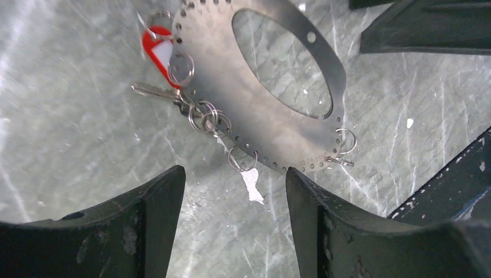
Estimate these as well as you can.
Input: Are my finger tips less than 20 cm off from the red tag at <157, 47>? Format: JSON
Output: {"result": true}
Input: Lateral shift needed to align the end effector with the metal plate at <292, 138>? Report lengths in centimetres. Format: JSON Positive means right.
Output: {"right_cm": 4.5}
Input: how far forward along the tool axis is the metal plate at <292, 138> relative to the finger tips
Report lengths in centimetres. Format: JSON
Output: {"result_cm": 5.5}
